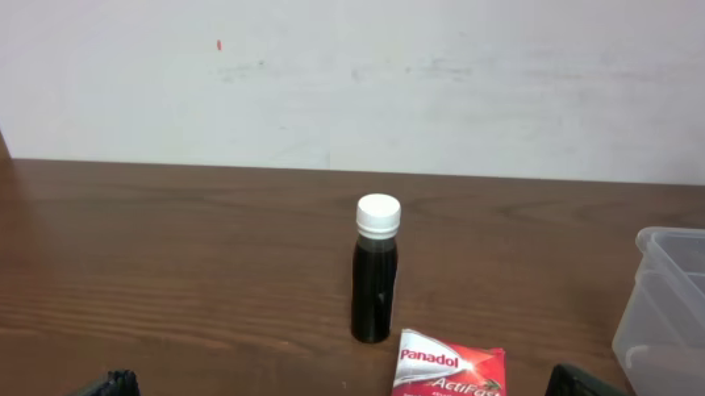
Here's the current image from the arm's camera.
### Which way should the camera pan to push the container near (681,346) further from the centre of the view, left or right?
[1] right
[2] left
[2]

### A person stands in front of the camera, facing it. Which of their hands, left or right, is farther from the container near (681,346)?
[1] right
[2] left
[1]

